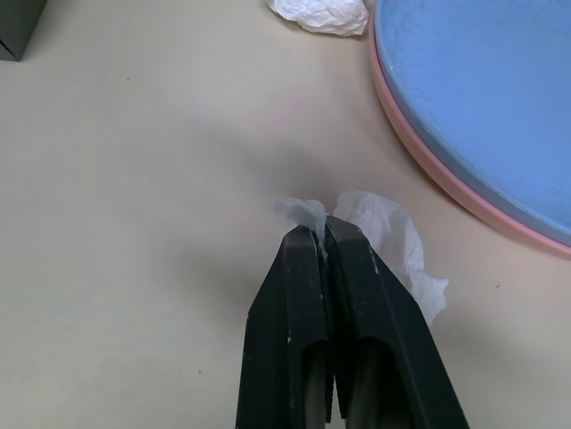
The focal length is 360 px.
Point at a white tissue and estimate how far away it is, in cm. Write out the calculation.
Location: (335, 17)
Edges: (285, 18), (368, 18)
Span in the image = 368 - 285 = 83 px
Actual span ≈ 4.1 cm
Distance from the camera = focal length * actual span / span in the image = 360 * 4.1 / 83 = 17.8 cm
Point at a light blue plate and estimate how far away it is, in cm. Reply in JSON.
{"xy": [478, 71], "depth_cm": 17.0}
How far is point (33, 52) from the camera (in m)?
0.163
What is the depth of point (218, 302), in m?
0.128
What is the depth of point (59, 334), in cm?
11.9
